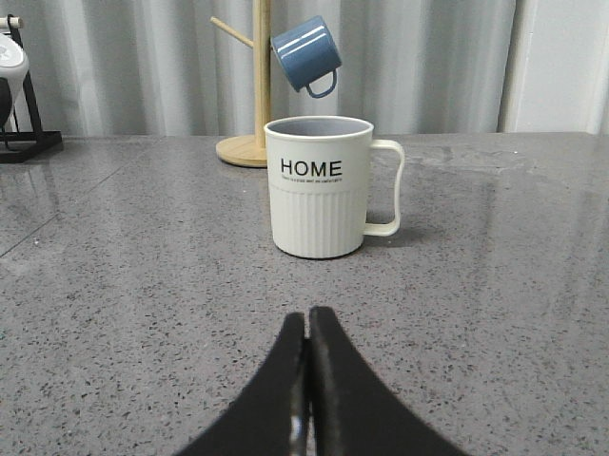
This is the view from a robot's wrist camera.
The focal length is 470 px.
the mug handle near [371, 228] fingertip range (millimeters): 276
gripper advance needed to reach the cup near [318, 154] (millimeters): 226
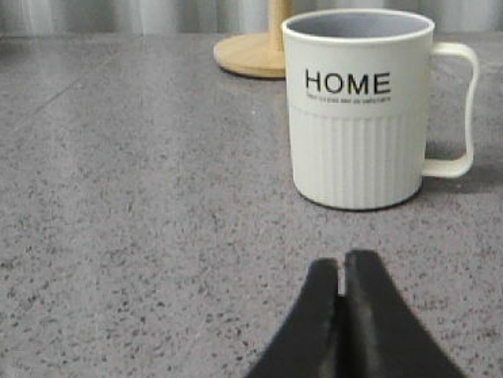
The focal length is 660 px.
the cup near [357, 63] fingertip range (millimeters): 226
gripper advance needed to reach the mug handle near [441, 168] (millimeters): 255
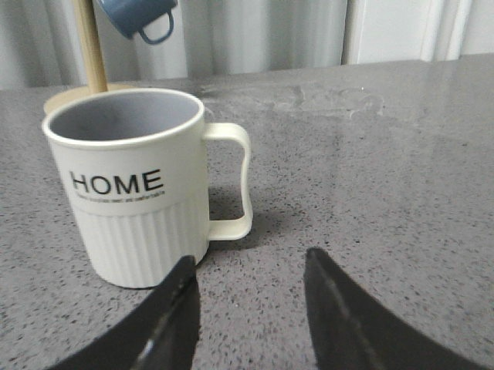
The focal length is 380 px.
the cup near [127, 146] fingertip range (millimeters): 94
gripper advance needed to reach the mug handle near [224, 229] (millimeters): 124
